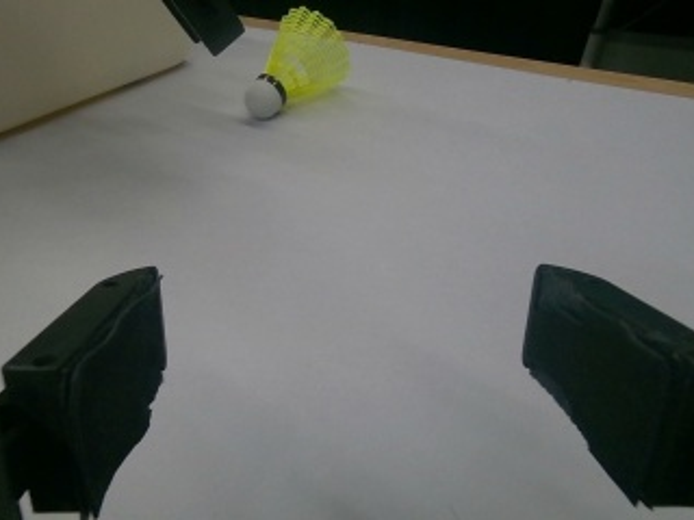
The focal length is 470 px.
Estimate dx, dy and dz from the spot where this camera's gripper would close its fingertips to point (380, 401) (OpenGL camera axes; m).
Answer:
(0.012, -0.041, -0.048)

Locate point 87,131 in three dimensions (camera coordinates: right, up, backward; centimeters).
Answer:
(-18.7, 9.3, -32.3)

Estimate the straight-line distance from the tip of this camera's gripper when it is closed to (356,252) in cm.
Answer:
11.0

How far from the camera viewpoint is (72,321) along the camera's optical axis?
0.231 feet

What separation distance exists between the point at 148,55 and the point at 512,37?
1.475 m

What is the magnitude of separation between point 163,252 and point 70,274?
0.043 metres

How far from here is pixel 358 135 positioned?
0.318 metres

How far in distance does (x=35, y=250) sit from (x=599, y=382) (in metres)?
0.239

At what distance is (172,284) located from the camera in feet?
0.663

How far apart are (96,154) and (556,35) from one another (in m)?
1.591

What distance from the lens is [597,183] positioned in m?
0.274

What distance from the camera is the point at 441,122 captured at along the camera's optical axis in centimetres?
33.5

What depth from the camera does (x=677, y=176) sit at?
28.1 centimetres

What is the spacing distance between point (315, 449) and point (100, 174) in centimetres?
22.1

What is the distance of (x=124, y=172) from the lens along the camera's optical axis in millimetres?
278

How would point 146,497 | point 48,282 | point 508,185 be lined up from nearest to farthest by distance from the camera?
point 146,497 < point 48,282 < point 508,185

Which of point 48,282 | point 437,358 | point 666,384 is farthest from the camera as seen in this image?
point 48,282

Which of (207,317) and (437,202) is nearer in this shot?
(207,317)

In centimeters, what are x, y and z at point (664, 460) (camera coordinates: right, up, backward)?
(4.5, -2.9, -7.1)

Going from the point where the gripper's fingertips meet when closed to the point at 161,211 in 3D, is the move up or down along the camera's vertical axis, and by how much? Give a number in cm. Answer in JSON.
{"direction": "up", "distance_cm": 3.3}

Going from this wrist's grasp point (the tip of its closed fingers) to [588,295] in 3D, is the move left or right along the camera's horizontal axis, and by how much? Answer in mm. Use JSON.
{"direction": "right", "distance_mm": 43}

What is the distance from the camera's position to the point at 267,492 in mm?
135

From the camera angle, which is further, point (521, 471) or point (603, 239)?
point (603, 239)

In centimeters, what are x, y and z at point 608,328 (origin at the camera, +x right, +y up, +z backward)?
(4.1, -1.1, -7.9)

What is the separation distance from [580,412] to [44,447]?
8.6 centimetres

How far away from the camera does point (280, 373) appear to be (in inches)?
6.60
